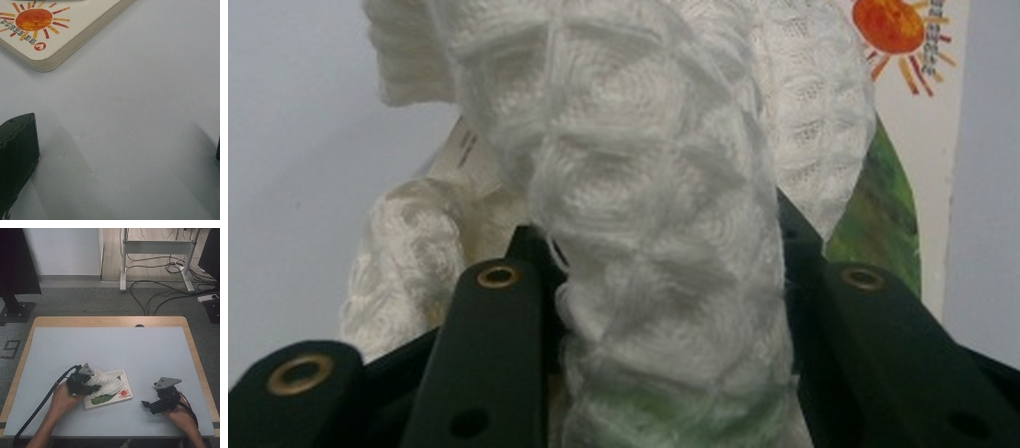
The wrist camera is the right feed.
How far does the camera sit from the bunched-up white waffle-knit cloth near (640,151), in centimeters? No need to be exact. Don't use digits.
six centimetres

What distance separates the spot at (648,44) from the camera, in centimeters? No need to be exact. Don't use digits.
seven centimetres

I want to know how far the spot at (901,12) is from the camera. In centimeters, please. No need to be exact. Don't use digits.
fifteen centimetres

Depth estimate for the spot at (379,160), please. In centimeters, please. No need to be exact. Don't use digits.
fourteen centimetres

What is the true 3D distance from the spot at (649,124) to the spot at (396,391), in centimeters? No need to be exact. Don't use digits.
five centimetres

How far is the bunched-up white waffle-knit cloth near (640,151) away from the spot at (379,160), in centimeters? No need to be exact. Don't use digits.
ten centimetres

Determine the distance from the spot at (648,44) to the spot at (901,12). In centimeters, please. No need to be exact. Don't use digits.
twelve centimetres

